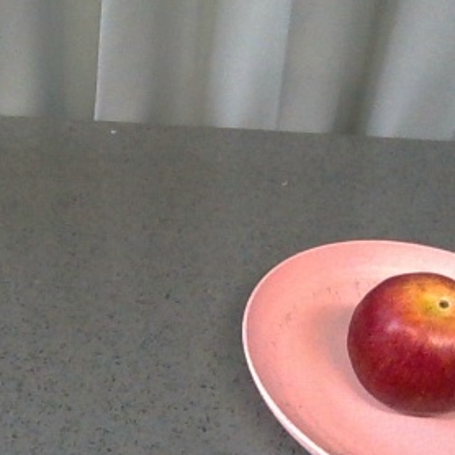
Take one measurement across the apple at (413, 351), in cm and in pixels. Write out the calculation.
Actual size ≈ 8.0 cm
Edge pixels: (394, 408), (439, 274)
Size in pixels = √((439 − 394)² + (408 − 274)²) = 141 px
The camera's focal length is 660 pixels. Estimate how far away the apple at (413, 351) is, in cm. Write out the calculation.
Distance = focal length × actual size ÷ size in pixels = 660 × 8.0 ÷ 141 = 37.4 cm
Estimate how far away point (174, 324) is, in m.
0.458
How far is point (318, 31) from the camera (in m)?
0.677
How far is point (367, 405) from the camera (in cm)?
39.1
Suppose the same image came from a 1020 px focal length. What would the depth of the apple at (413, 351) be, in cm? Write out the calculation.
Distance = focal length × actual size ÷ size in pixels = 1020 × 8.0 ÷ 141 = 57.9 cm
